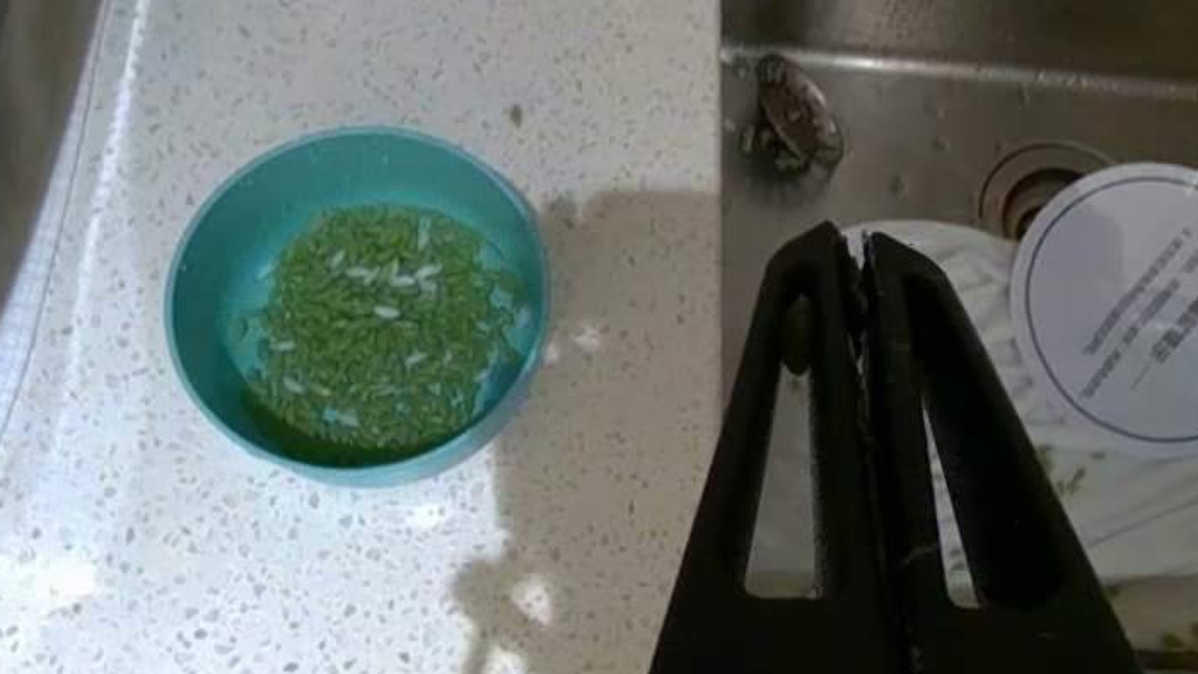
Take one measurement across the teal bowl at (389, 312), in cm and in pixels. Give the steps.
Actual span ≈ 11.6 cm
Opposite edges: (179, 243), (537, 362)
Apparent span = √((537 − 179)² + (362 − 243)²) = 377 px
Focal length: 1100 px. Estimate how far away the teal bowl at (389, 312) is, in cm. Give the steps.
Distance = focal length × actual span / apparent span = 1100 × 11.6 / 377 = 33.8 cm
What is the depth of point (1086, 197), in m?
0.656
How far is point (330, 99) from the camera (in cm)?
41.0
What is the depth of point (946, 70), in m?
0.700
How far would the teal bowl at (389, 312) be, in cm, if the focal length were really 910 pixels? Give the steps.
Distance = focal length × actual span / apparent span = 910 × 11.6 / 377 = 28.0 cm
